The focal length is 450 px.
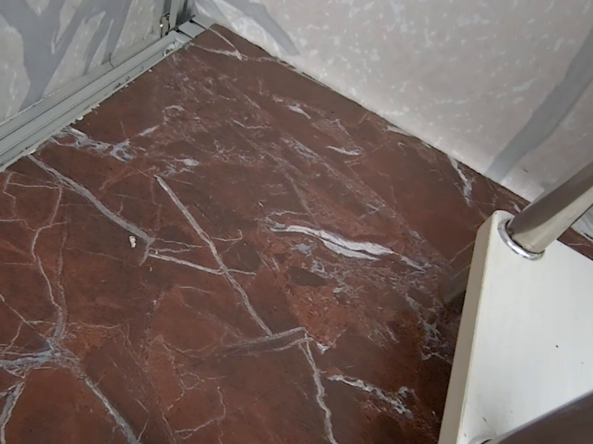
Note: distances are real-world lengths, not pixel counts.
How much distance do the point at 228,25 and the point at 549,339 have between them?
445mm

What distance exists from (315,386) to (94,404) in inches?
5.03

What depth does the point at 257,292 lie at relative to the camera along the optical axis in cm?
29.4

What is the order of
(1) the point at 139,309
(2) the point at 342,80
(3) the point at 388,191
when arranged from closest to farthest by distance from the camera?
1. (1) the point at 139,309
2. (3) the point at 388,191
3. (2) the point at 342,80

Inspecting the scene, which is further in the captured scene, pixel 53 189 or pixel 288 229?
pixel 288 229

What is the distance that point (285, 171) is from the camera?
1.267ft

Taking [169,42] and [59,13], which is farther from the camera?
[169,42]

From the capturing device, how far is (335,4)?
50.0 centimetres

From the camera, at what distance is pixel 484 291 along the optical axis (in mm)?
271

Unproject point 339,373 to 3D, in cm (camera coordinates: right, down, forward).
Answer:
(2.5, 8.9, 27.8)

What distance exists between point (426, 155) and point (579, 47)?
14.1 cm

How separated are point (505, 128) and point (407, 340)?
0.280 metres

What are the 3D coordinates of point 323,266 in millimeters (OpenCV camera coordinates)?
(18, 31, 333)

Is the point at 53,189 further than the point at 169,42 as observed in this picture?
No

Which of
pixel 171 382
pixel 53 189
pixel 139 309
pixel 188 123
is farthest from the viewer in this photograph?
pixel 188 123

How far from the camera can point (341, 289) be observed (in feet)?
1.065

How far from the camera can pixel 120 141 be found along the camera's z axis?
0.338 meters

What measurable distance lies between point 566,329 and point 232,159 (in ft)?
0.816

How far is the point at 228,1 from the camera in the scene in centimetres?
53.1

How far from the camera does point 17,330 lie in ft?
0.711

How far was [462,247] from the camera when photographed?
407mm

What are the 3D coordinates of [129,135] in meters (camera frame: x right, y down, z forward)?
(-0.131, -0.063, 0.346)

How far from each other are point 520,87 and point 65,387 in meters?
0.467
